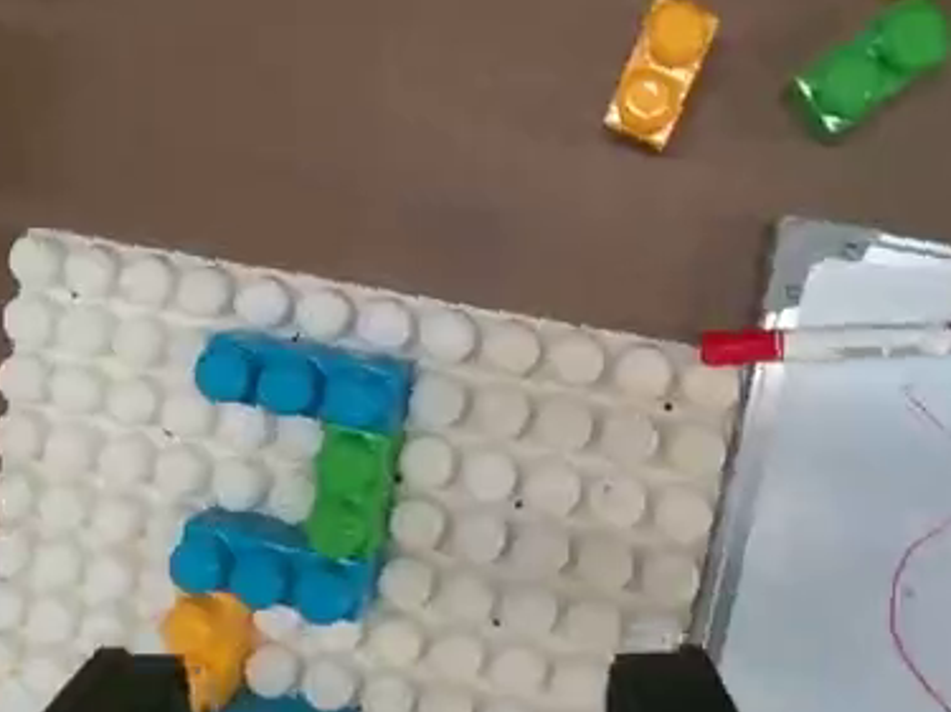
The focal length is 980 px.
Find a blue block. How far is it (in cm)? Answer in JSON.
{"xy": [259, 558], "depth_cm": 46.3}
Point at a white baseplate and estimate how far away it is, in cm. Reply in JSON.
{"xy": [564, 452], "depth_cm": 47.7}
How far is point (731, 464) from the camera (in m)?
0.464
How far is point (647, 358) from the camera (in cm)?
45.8
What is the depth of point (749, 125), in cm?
47.5
